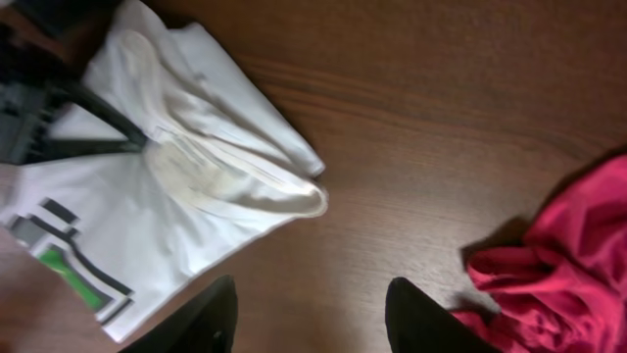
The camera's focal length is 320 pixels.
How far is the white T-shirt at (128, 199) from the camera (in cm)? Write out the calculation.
Actual size ~ 21.0 cm
Edges: (56, 270), (249, 82)
Size in the image = sqrt((249 - 56)**2 + (270 - 82)**2) = 269 px
Distance = focal length * actual size / size in the image = 320 * 21.0 / 269 = 25.0 cm
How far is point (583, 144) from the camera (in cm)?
26.6
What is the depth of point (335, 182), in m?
0.279
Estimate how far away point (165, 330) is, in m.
0.061
